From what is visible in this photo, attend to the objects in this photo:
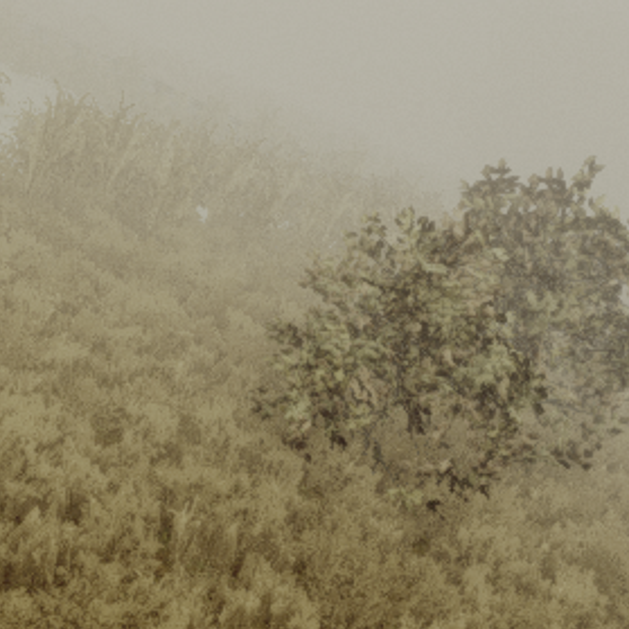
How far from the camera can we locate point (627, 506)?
31.0 ft

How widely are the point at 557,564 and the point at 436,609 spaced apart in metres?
2.00

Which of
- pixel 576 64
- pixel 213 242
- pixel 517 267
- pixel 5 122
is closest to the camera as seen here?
pixel 517 267

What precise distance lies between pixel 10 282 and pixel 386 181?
55.7 feet

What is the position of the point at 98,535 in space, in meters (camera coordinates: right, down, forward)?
(-1.44, 1.46, 4.95)

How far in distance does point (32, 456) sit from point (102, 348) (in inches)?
113

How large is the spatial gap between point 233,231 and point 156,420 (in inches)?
295

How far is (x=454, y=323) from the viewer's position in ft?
23.4

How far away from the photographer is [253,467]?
6407mm

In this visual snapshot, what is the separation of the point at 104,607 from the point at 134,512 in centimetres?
115

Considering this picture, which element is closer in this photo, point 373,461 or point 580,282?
point 373,461

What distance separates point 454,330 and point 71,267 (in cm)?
466

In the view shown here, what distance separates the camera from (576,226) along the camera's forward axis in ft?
27.0

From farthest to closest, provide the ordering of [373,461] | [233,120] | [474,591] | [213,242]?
[233,120]
[213,242]
[373,461]
[474,591]

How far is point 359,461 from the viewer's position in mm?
7583

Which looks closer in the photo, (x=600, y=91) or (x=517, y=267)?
(x=517, y=267)

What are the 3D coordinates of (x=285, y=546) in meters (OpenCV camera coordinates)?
(-0.22, 1.77, 5.72)

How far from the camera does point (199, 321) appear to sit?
29.5 feet

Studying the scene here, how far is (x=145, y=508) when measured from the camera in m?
5.11

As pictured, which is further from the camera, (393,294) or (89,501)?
(393,294)

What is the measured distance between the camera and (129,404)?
247 inches
